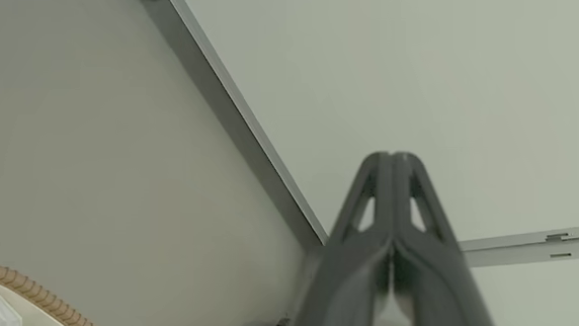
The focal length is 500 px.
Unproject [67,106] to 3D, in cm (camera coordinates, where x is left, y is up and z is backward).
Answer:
(25.0, 6.5, -60.8)

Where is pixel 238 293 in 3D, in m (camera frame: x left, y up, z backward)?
(0.077, -0.206, -0.817)

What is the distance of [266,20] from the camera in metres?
0.670

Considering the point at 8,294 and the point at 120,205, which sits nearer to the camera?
the point at 8,294

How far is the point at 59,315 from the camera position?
1.318ft

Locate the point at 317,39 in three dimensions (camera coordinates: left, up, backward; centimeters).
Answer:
(-3.9, 16.8, -66.6)

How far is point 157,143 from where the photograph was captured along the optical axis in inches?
28.38

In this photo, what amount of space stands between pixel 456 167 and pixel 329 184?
218 millimetres

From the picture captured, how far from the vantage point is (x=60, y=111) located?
0.601 metres

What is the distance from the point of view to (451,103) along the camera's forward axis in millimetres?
672

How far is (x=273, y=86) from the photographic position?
0.739m

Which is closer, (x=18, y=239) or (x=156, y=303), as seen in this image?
(x=18, y=239)

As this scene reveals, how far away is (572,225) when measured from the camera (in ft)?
2.489

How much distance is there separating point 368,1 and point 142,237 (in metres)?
0.417

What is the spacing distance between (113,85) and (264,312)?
1.449 feet

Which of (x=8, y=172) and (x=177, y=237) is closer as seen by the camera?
(x=8, y=172)

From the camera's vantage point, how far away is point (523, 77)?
0.612 metres

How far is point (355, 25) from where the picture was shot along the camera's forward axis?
0.635 meters

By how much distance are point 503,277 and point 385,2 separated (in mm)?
582

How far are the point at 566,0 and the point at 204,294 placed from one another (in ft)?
2.062

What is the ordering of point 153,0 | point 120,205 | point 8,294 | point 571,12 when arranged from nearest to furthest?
point 8,294, point 571,12, point 120,205, point 153,0

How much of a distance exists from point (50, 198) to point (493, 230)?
0.654m

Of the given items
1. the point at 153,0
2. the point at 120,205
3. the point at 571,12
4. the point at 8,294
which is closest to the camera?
the point at 8,294
